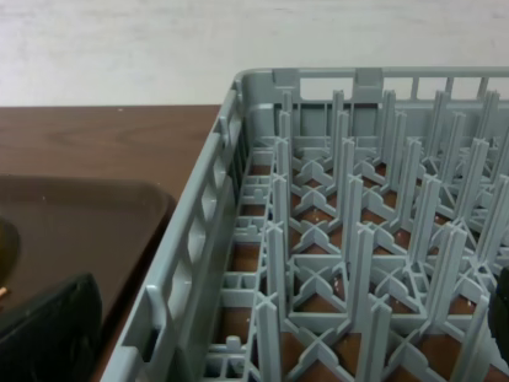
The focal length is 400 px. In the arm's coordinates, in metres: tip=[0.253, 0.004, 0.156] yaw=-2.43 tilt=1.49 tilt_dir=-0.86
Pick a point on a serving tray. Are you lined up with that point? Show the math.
Serving tray: at (84, 222)
Where the gripper would land if lowered vertically: below the picture
Error right in the picture ~ -0.201 m
Error up in the picture ~ 0.234 m
Picture right, in the arm's axes = (cos(yaw), sin(yaw)) = (cos(-2.43), sin(-2.43)) = (-0.757, -0.653)
Picture up, in the arm's axes = (-sin(yaw), cos(yaw)) = (0.653, -0.757)
Move = error right * picture right + error up * picture up = -0.201 * (-0.757, -0.653) + 0.234 * (0.653, -0.757) = (0.305, -0.046) m
Target = tip + move = (0.253, 0.004) + (0.305, -0.046) = (0.558, -0.042) m
Distance to move = sqrt(0.305**2 + (-0.046)**2) = 0.308 m
Lined up (within 0.02 m)? 0.308 >= 0.02, so no
